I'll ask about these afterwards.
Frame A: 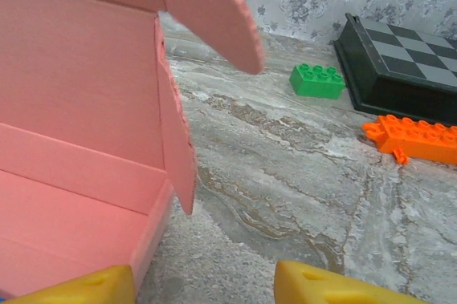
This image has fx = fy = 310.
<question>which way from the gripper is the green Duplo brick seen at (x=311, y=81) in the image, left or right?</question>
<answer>Right</answer>
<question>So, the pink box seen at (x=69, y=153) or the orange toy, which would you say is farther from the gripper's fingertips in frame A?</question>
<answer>The orange toy</answer>
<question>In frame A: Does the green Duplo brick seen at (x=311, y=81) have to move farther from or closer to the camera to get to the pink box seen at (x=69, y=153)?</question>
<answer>Closer</answer>
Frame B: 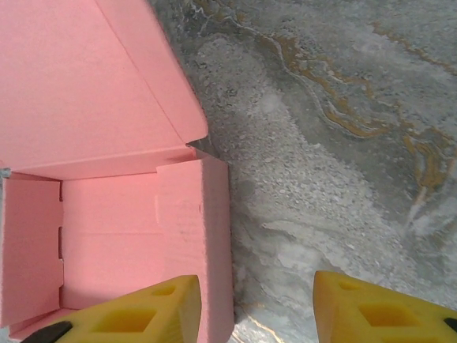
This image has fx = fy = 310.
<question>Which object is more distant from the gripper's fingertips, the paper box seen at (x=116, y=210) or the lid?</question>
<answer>The paper box</answer>
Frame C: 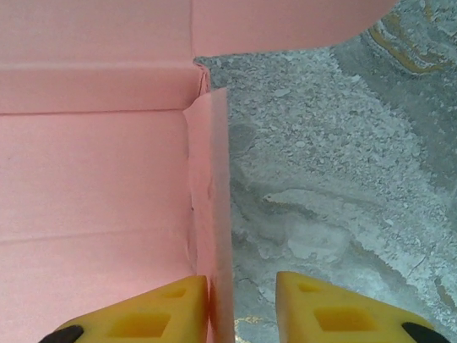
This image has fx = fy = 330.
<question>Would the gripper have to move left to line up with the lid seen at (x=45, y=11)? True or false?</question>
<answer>True</answer>
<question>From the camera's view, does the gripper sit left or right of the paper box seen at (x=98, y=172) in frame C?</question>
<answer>Right</answer>
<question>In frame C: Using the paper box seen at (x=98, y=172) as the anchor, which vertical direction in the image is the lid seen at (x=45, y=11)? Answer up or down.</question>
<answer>Up</answer>
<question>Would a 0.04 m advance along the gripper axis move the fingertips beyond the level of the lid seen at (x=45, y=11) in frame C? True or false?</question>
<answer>False</answer>
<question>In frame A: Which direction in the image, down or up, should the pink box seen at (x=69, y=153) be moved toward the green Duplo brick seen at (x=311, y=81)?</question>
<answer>Up</answer>
